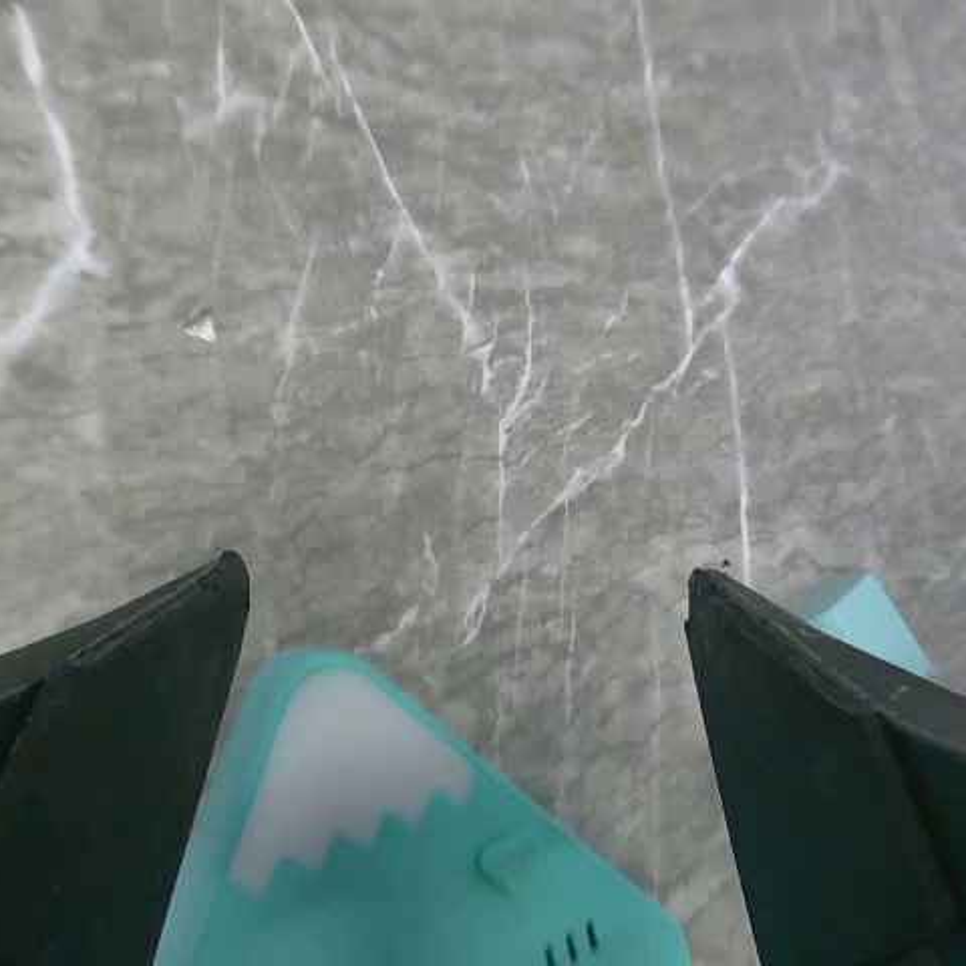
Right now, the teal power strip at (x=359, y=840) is 6.8 cm from the gripper tips.
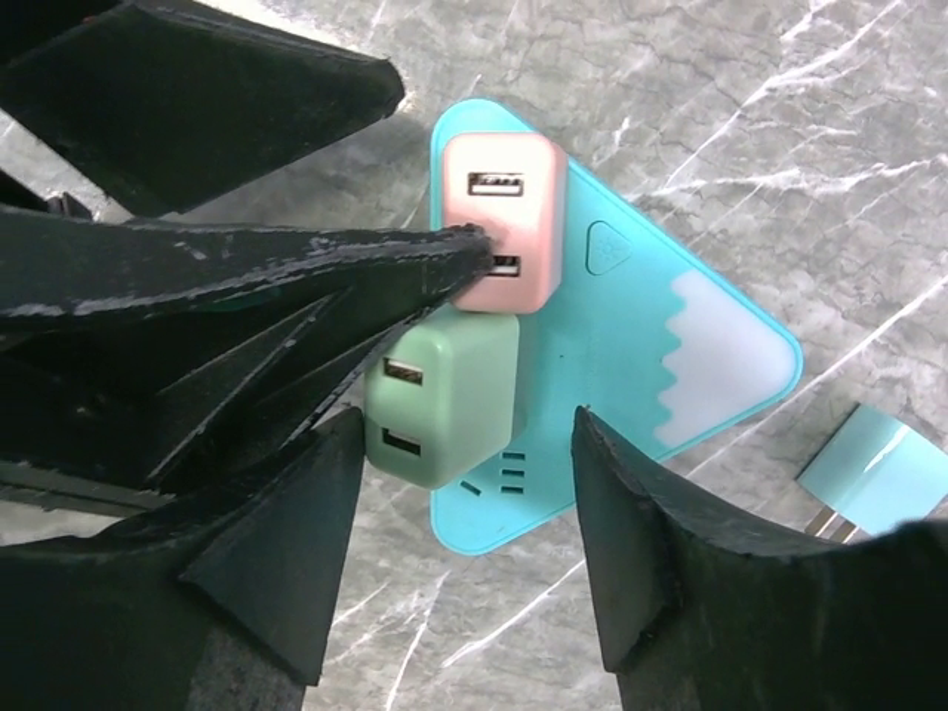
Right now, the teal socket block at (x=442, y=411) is 2.2 cm from the gripper tips.
